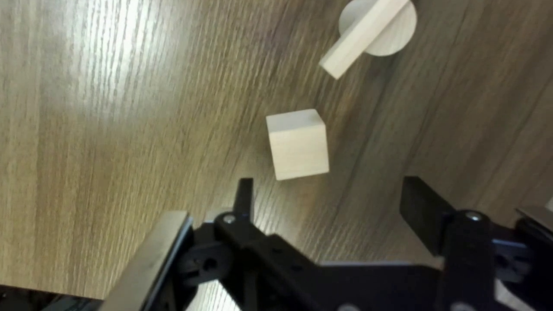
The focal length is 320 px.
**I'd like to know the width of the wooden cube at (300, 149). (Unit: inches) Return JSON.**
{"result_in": 1.2}

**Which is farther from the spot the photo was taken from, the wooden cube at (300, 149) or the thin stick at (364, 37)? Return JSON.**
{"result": "wooden cube"}

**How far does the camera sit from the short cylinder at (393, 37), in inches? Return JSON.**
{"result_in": 5.7}

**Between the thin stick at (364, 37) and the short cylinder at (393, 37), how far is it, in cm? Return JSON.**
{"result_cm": 1.8}

